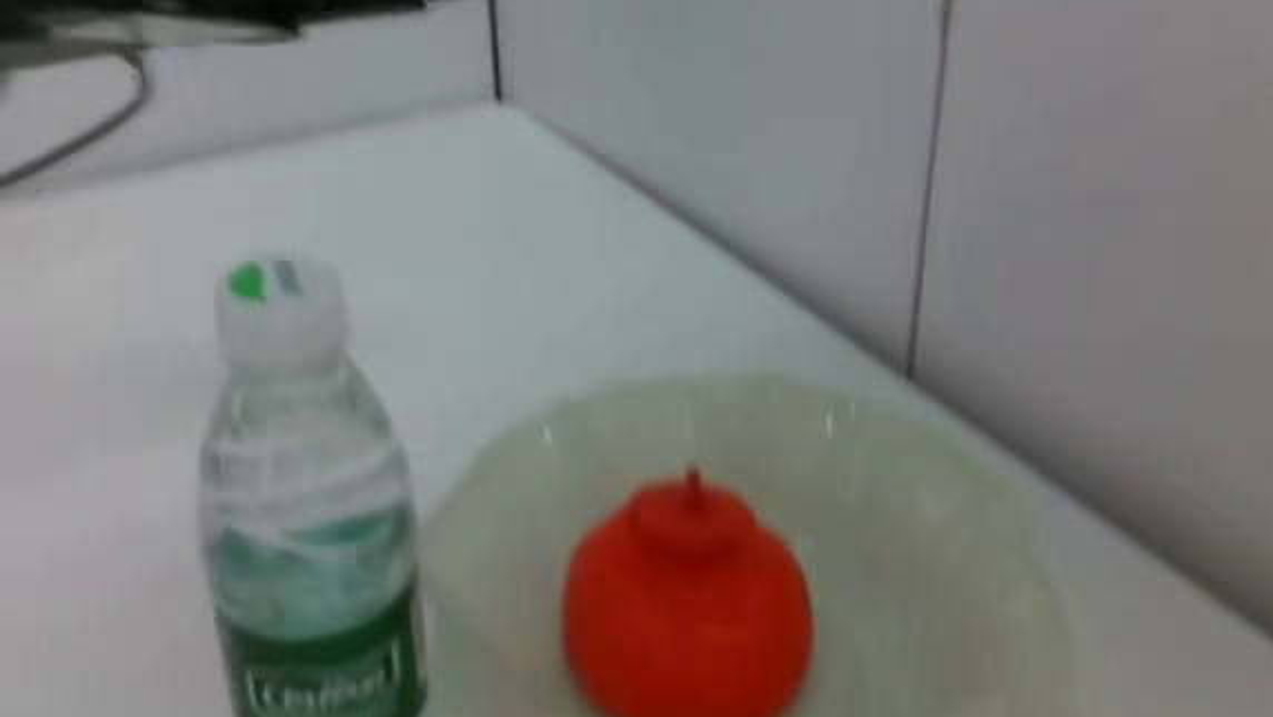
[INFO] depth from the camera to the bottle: 37.6 centimetres
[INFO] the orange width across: 8.8 centimetres
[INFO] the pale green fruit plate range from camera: 49.0 centimetres
